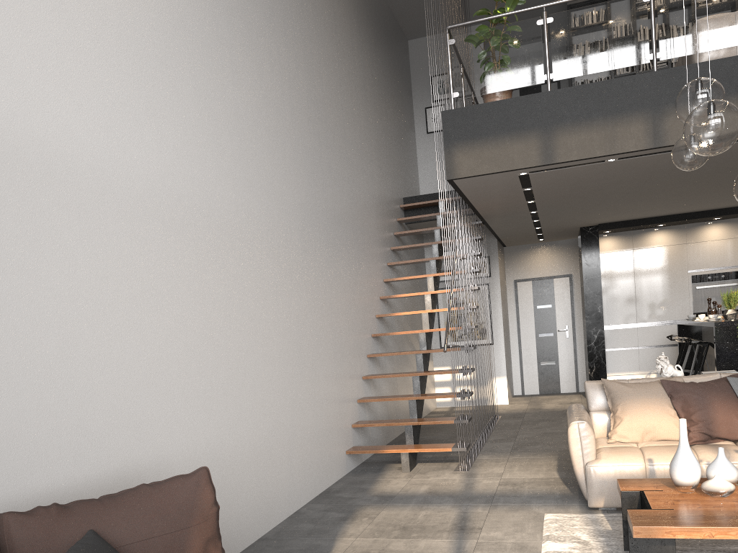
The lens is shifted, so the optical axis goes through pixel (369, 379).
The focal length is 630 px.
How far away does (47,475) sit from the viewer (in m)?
2.64

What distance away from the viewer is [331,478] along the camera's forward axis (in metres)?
5.76

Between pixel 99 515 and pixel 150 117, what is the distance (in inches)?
91.9

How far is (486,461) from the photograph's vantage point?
6183 mm

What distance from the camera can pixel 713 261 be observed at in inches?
365

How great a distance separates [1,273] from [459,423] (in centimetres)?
432

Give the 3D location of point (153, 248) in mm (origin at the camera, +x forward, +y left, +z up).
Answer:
(3421, 1170, 707)

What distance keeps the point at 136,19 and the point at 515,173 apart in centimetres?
336

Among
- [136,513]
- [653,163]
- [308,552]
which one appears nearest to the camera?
[136,513]

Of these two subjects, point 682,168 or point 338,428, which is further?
point 338,428

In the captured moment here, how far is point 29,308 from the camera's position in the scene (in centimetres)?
260

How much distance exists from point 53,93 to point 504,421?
268 inches

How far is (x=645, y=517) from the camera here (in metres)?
3.04

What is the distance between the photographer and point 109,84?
3.16 m

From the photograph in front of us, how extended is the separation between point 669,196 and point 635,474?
464cm

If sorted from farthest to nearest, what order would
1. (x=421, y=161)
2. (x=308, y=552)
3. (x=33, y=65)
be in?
(x=421, y=161), (x=308, y=552), (x=33, y=65)

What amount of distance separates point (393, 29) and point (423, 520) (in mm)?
7695

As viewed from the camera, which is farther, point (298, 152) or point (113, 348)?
point (298, 152)

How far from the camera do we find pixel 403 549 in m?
3.91

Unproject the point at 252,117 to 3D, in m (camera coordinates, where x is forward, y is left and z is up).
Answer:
(4.66, 0.86, 1.94)

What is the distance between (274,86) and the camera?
200 inches

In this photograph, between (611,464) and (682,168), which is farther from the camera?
(611,464)

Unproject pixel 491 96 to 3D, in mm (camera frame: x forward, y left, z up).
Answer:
(5751, -1114, 2582)
